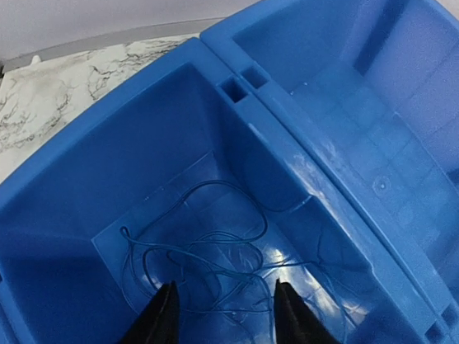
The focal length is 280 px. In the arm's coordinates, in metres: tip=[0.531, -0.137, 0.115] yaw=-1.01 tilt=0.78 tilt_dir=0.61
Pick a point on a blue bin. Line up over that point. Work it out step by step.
Blue bin: at (363, 67)
Spot straight below the gripper: (234, 273)
Error right in the picture: about 0.123 m
Error up in the picture: about 0.165 m
Picture right, in the arm's axes = (cos(yaw), sin(yaw)) = (cos(-1.01), sin(-1.01)) = (0.532, -0.847)
Picture up, in the arm's axes = (-sin(yaw), cos(yaw)) = (0.847, 0.532)
Move = error right * picture right + error up * picture up = 0.123 * (0.532, -0.847) + 0.165 * (0.847, 0.532) = (0.205, -0.016) m
New position = tip + move = (0.531, -0.137) + (0.205, -0.016) = (0.736, -0.153) m
Distance to move = sqrt(0.205^2 + (-0.016)^2) = 0.206 m
Lined up already (within 0.02 m)? 0.206 >= 0.02, so no
